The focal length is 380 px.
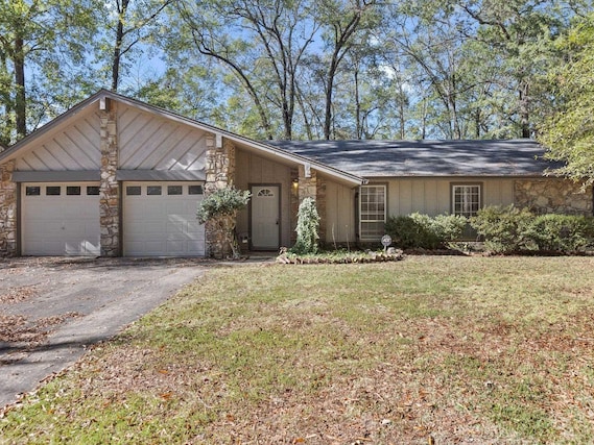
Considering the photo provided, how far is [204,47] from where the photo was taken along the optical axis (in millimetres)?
24232

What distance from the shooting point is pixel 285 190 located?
1236 cm

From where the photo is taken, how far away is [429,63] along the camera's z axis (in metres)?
25.5

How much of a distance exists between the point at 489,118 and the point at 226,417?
25429 mm

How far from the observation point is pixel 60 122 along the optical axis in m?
10.6

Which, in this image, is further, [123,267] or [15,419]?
[123,267]

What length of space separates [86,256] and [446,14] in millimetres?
22727

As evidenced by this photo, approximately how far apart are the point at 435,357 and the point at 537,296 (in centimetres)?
332

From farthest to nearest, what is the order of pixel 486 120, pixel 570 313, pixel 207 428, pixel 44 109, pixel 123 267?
pixel 486 120
pixel 44 109
pixel 123 267
pixel 570 313
pixel 207 428

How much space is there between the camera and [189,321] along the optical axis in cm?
480

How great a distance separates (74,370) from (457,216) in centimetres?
1103

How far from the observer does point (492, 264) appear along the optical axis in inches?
357

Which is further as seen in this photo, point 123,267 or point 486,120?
point 486,120

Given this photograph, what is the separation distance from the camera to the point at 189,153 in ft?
36.0

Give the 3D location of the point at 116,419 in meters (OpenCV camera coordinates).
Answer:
(-1.27, 1.39, 2.67)

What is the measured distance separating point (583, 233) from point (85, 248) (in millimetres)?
14515

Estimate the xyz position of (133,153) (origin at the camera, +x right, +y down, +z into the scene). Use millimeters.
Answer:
(-4773, -2009, 11048)

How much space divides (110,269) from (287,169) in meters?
6.04

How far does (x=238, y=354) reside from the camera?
3723 mm

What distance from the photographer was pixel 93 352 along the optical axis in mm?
3882

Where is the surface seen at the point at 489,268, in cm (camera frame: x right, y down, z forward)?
(433, 103, 846)

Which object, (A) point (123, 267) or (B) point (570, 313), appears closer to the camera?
(B) point (570, 313)

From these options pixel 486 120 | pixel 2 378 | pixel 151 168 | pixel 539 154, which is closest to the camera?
pixel 2 378
